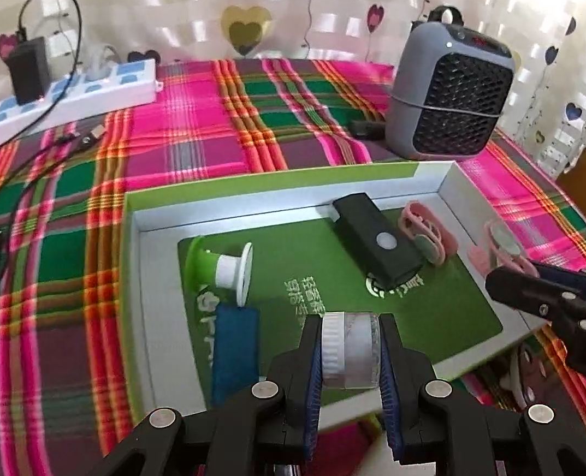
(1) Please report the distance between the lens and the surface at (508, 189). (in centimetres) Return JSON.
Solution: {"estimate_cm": 29.7}
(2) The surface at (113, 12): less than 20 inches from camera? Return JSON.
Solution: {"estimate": true}
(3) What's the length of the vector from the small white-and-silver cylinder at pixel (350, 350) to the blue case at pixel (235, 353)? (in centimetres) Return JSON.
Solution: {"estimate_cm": 7.0}
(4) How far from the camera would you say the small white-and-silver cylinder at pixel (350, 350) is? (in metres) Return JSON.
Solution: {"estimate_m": 0.097}
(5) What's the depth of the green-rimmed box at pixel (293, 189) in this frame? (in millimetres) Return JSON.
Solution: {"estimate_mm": 217}
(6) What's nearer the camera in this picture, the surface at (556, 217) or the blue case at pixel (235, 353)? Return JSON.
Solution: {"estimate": "blue case at pixel (235, 353)"}
